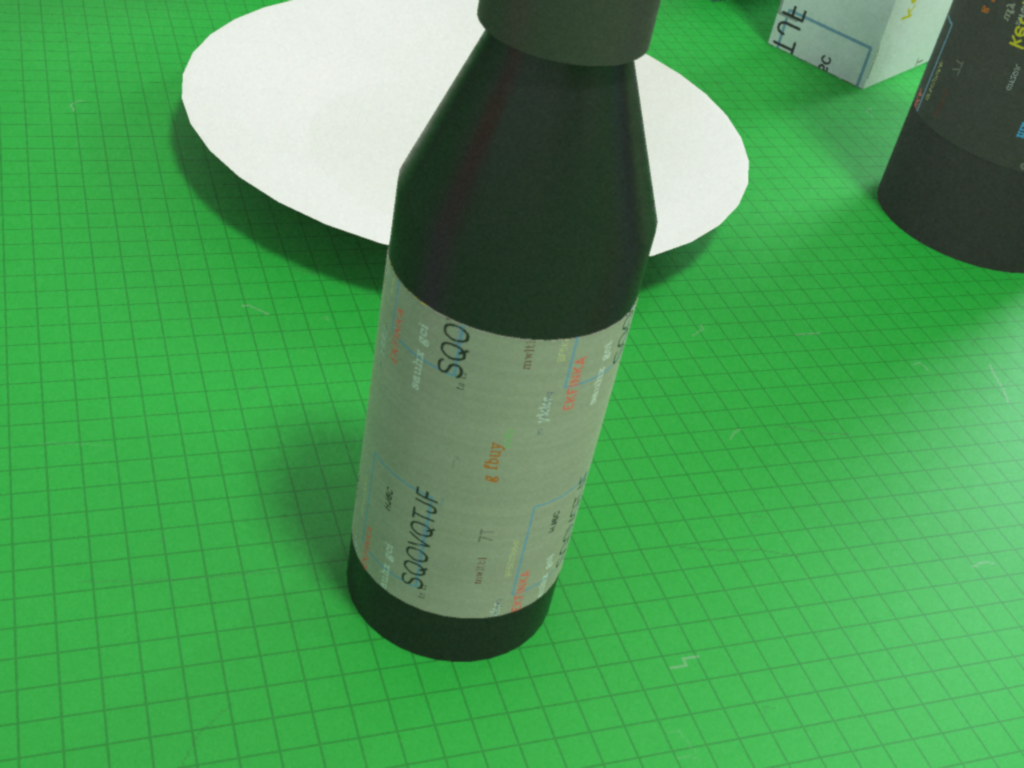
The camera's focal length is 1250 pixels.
### What distance separates the spot at pixel (430, 544) from the bottle at (502, 326) (m)?
Approximately 0.058 m.

### What distance separates the spot at pixel (587, 87) from the spot at pixel (340, 99) (m)?
Approximately 0.283 m.

### What distance separates the spot at pixel (503, 548) from the spot at pixel (339, 528) (m)?
Approximately 0.062 m.

### What distance separates the spot at pixel (326, 714) from the spot at pixel (1009, 258) (m)?
Approximately 0.319 m.

### Need the farther of the bottle at (502, 326) and the spot at pixel (503, 548) from the camera.
The spot at pixel (503, 548).

### Is the spot at pixel (340, 99) nearer the camera than the spot at pixel (326, 714) is?
No.

### Depth of the spot at pixel (339, 528) from the viewer (m)?
Approximately 0.304 m.

### Depth estimate for the spot at pixel (587, 87), please. Report lengths in m.
Approximately 0.206 m.

